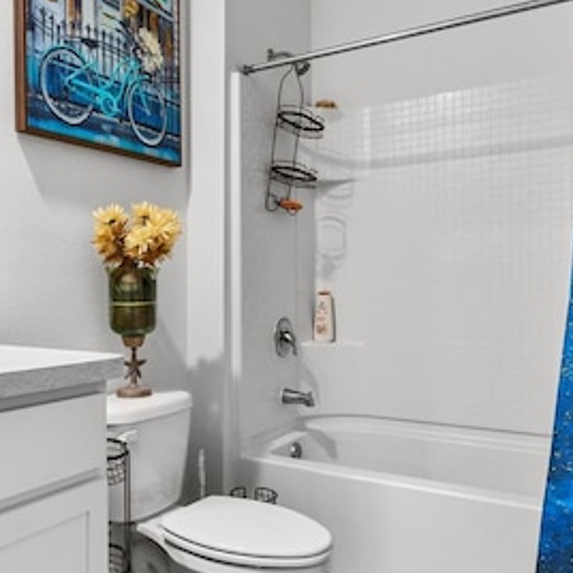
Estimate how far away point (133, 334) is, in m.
1.860
